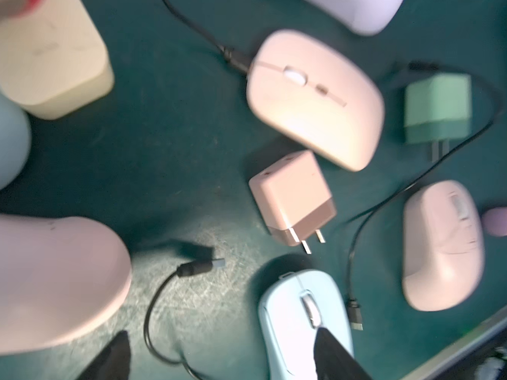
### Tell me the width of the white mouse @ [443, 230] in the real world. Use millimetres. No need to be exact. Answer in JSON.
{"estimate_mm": 63}

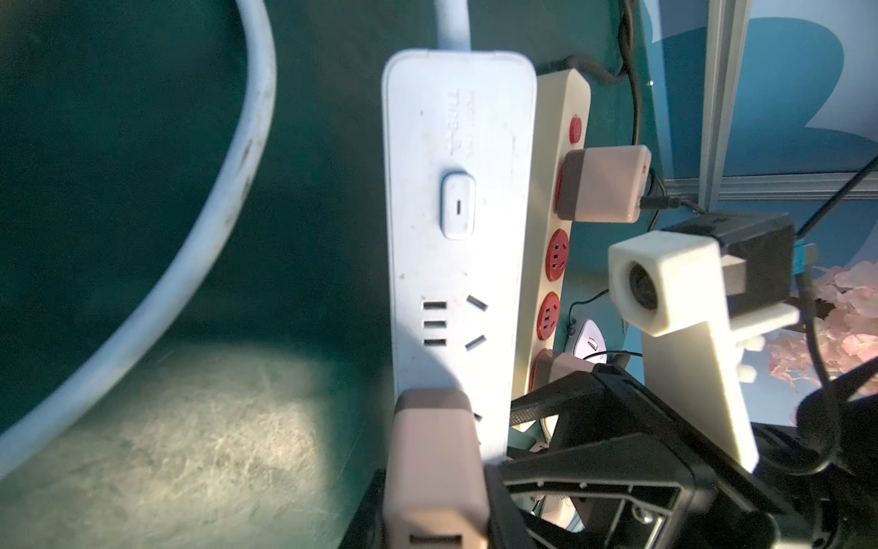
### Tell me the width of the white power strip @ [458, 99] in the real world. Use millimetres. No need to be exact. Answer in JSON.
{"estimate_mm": 38}

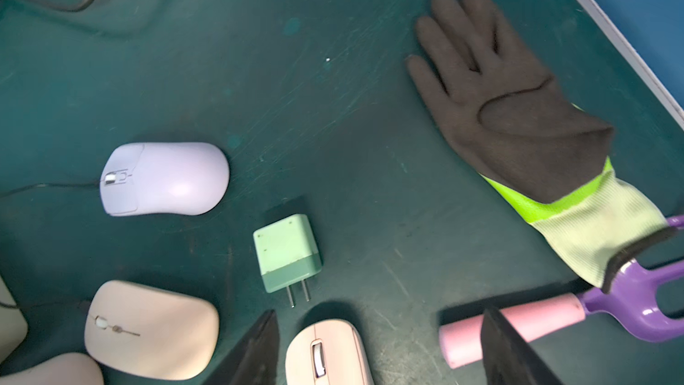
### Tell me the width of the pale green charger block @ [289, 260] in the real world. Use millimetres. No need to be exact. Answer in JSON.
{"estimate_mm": 46}

